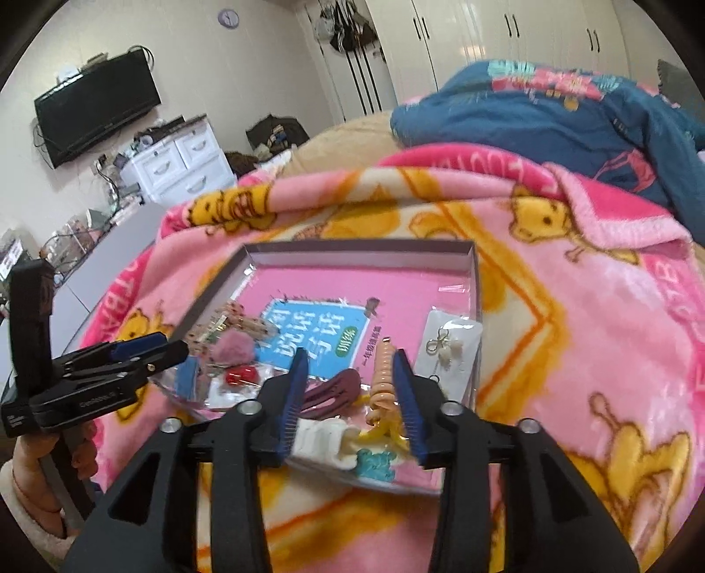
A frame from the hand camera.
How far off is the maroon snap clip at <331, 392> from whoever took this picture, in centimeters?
19.9 cm
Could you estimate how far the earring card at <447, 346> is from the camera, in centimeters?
17.0 cm
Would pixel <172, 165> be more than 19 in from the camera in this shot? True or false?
true
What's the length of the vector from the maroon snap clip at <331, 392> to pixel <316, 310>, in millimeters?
103 mm
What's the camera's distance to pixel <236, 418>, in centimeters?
7.1 cm
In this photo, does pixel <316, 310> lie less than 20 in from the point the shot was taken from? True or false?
true
